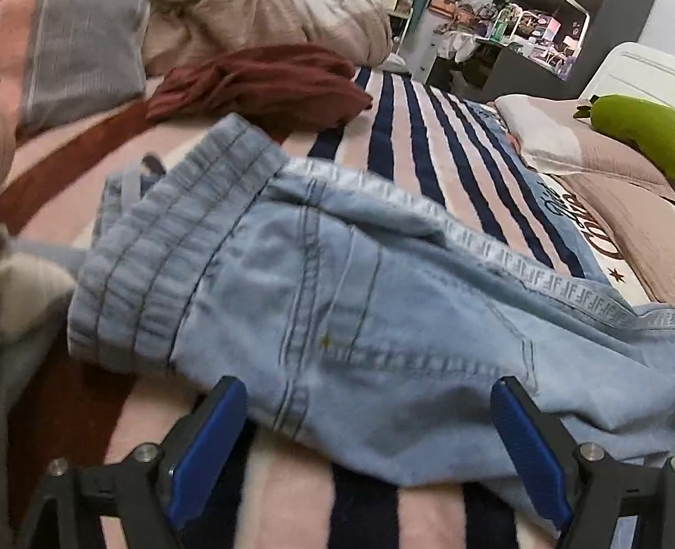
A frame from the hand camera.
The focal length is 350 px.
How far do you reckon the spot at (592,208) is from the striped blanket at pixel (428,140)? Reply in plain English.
Just about 36.6 cm.
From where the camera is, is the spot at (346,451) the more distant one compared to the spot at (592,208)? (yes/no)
no
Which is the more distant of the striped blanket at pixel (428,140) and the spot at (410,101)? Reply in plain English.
The more distant is the spot at (410,101).
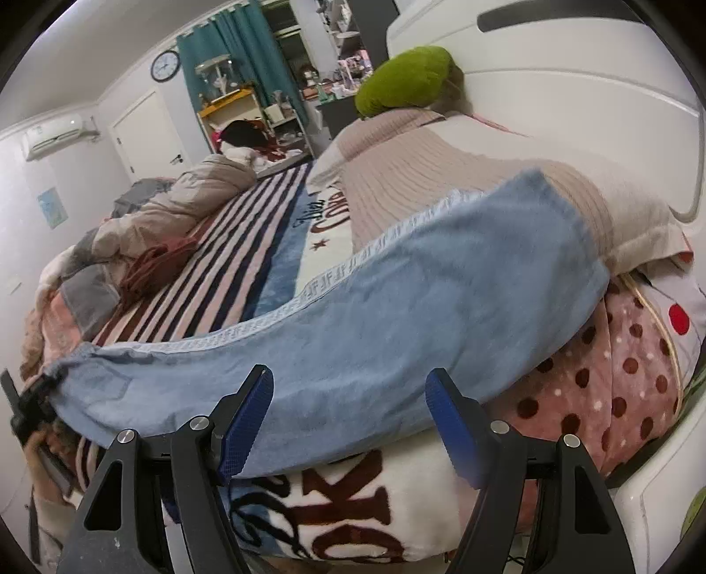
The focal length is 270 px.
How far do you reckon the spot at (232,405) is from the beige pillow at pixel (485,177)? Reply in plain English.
Just about 35.7 cm.
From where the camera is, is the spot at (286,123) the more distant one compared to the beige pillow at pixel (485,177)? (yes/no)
yes
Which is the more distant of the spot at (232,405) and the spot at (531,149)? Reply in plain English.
The more distant is the spot at (531,149).
